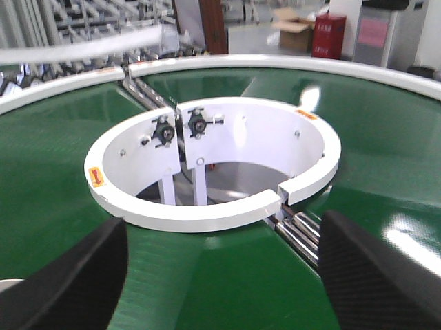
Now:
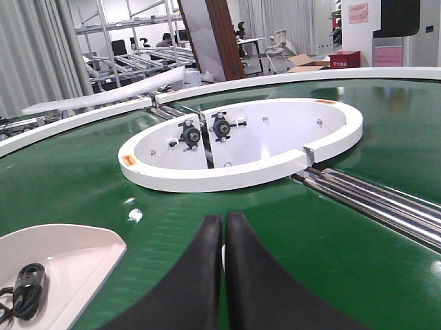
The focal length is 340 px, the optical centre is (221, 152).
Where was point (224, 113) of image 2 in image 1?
[202, 110]
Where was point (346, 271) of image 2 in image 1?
out of view
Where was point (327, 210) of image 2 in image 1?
[295, 276]
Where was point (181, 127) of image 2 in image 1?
[155, 124]
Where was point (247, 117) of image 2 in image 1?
[224, 115]
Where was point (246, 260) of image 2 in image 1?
on the gripper
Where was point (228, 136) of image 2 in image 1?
[203, 132]
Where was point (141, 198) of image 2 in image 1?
hidden
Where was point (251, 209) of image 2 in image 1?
[221, 264]
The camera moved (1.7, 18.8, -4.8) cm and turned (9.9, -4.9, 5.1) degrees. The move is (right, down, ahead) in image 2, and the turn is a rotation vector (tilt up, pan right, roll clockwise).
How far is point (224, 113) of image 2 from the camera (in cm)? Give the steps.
Same point in image 1: (202, 110)
Lens distortion: small
With the camera's turn undone = (202, 110) rotated by (-9.9, 4.9, -5.1) degrees = (230, 169)
Disparity in y = 169 - 113 = 56 px
Pixels from centre = 169 - 152 = 17 px
Depth = (focal length * move down - pixels from centre * move ahead) / disparity = (340 * 18.8 - 17 * (-4.8)) / 56 = (6392 - (-81.6)) / 56 = 6473.6 / 56 = 115.6 cm
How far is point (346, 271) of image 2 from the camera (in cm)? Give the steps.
Same point in image 1: out of view, so can't triangulate
Estimated depth: about 42.1 cm
